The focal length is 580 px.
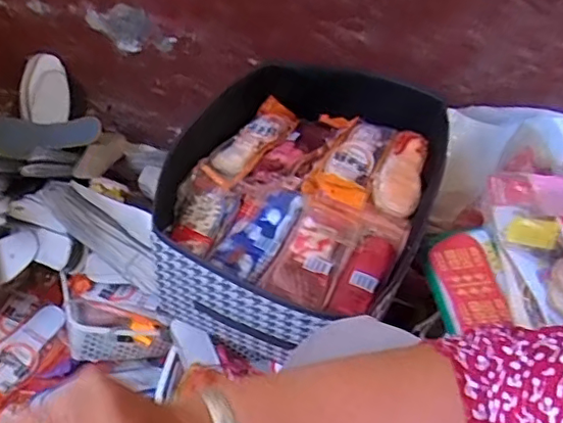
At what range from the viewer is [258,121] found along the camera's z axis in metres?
0.965

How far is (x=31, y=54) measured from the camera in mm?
1142

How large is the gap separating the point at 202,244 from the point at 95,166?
0.345 m

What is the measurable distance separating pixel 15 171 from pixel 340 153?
55.1cm

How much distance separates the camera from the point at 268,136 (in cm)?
93.2

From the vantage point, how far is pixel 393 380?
335 millimetres

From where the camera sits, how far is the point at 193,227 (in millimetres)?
812

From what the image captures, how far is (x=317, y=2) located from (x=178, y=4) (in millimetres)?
263

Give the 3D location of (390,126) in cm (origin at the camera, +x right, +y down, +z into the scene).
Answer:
(17.6, -14.0, 96.8)

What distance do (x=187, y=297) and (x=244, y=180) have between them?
20.8 cm

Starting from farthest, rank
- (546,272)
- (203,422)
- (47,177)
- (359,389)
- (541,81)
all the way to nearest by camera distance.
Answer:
(541,81), (47,177), (546,272), (359,389), (203,422)

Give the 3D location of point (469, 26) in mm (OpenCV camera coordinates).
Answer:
(345, -343, 1103)

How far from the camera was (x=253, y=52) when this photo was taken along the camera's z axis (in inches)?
45.39

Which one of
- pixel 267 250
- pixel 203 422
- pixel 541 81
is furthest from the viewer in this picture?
pixel 541 81

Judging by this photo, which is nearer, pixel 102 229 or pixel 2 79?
pixel 102 229

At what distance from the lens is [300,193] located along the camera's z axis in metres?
0.853

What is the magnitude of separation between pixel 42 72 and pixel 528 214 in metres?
0.899

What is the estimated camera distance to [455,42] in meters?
1.134

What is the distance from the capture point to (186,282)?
0.721 m

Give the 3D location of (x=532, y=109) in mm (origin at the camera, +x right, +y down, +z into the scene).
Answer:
(480, -197, 1165)

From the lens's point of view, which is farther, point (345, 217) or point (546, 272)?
point (345, 217)

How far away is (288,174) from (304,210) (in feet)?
0.332

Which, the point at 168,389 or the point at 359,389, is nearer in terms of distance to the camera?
the point at 359,389
